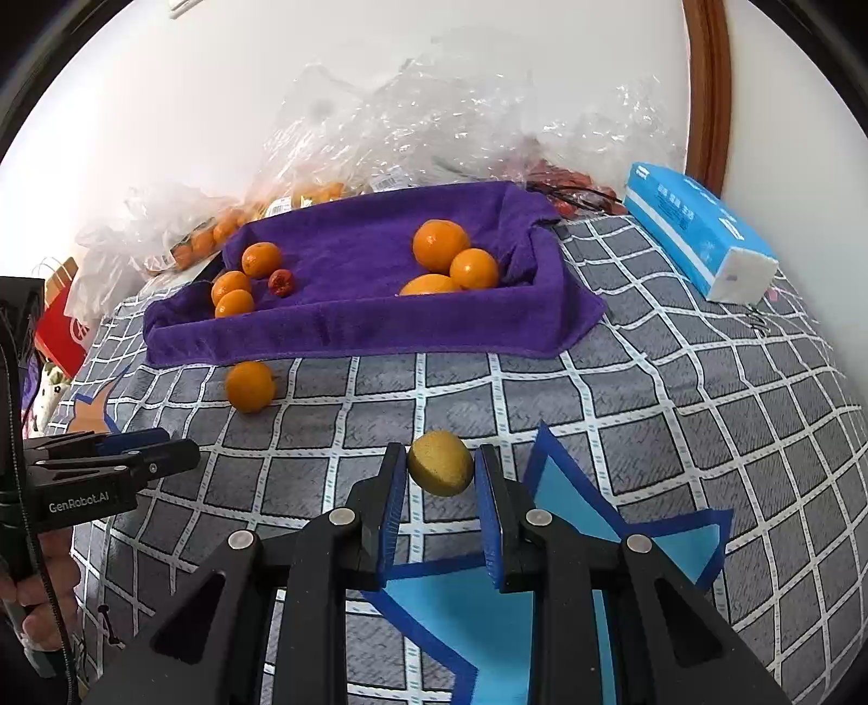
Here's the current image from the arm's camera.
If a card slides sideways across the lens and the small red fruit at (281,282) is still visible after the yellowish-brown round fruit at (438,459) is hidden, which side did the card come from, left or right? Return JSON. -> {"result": "right"}
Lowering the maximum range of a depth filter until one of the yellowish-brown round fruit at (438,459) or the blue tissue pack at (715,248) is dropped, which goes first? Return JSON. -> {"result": "the blue tissue pack"}
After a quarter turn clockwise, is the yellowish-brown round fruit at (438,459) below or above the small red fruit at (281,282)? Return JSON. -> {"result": "below"}
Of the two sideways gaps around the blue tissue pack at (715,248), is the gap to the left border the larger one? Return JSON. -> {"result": "yes"}
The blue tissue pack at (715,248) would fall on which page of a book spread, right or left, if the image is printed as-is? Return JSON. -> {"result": "right"}
